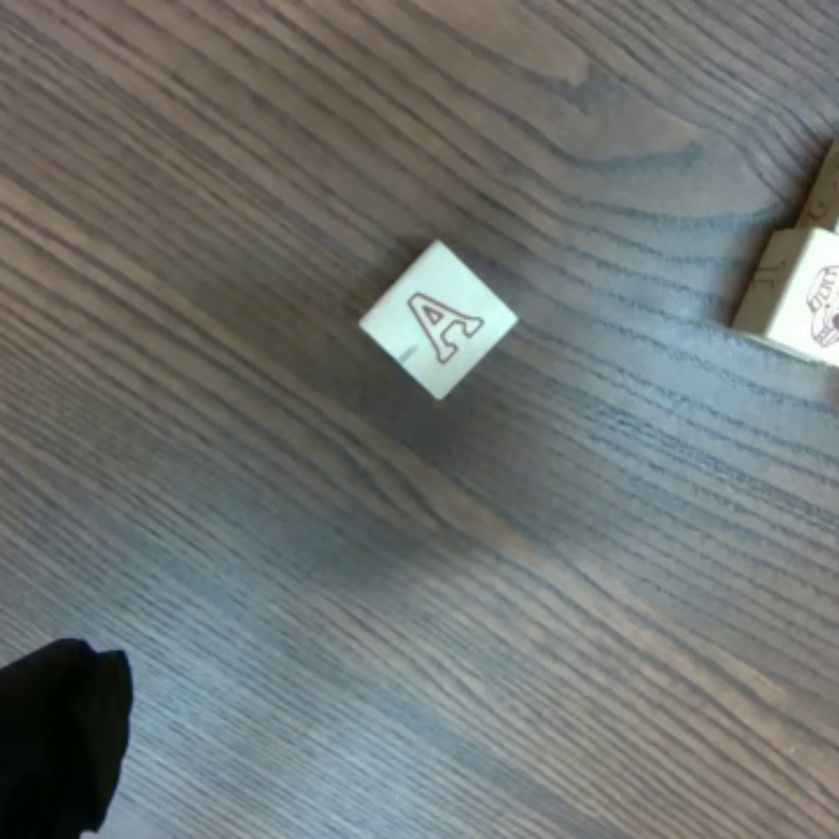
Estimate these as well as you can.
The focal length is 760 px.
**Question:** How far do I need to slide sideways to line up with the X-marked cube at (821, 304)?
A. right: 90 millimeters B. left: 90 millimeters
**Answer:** A

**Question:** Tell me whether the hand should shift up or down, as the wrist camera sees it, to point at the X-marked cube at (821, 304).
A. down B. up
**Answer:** B

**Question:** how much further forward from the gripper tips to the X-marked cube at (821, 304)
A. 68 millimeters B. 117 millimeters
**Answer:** B

